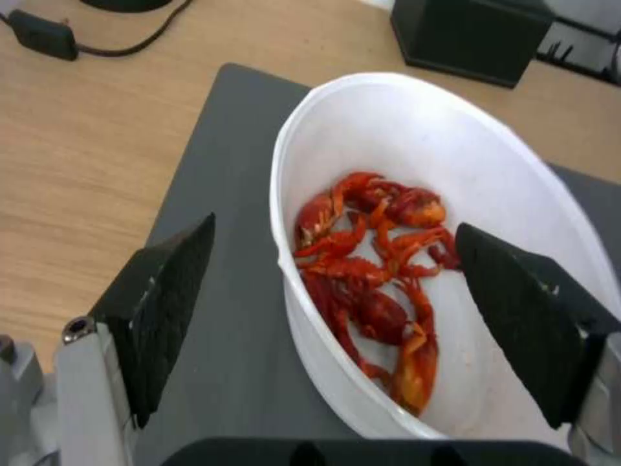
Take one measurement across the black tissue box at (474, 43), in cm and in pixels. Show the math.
Real span ≈ 20.6 cm
Opposite edges: (399, 43), (539, 43)
Span in pixels = 539 − 399 = 140 px
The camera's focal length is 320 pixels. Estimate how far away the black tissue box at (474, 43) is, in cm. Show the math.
Depth = focal length × real span ÷ span in pixels = 320 × 20.6 ÷ 140 = 47.1 cm
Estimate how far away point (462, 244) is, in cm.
11.9
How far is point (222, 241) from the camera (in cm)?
27.4
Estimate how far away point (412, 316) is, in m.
0.259
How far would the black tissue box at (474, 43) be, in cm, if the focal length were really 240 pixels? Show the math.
Depth = focal length × real span ÷ span in pixels = 240 × 20.6 ÷ 140 = 35.3 cm
